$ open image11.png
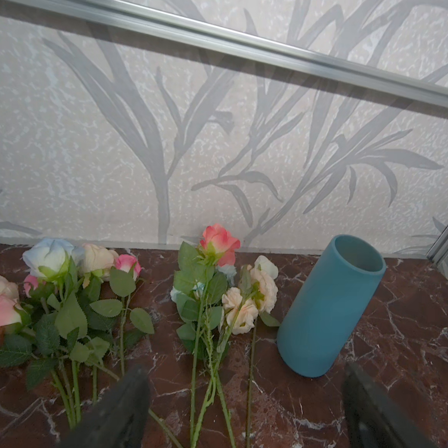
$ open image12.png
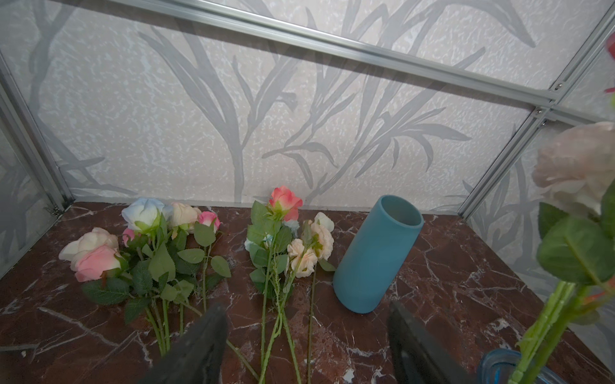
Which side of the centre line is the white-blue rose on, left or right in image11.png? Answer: left
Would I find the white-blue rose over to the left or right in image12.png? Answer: left
